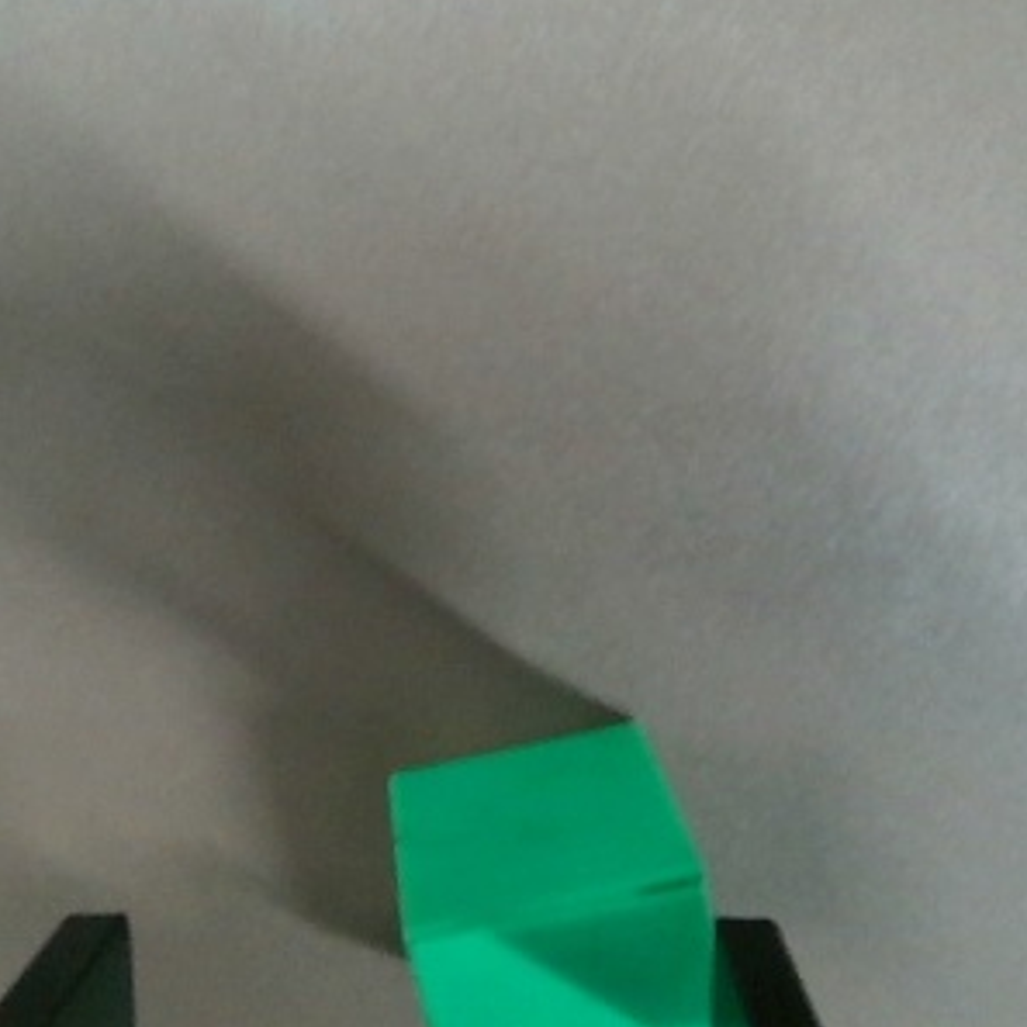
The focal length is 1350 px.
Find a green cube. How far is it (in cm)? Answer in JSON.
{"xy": [558, 942], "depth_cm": 13.8}
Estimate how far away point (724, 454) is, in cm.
15.6
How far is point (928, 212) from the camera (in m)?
0.15
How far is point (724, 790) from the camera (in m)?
0.17
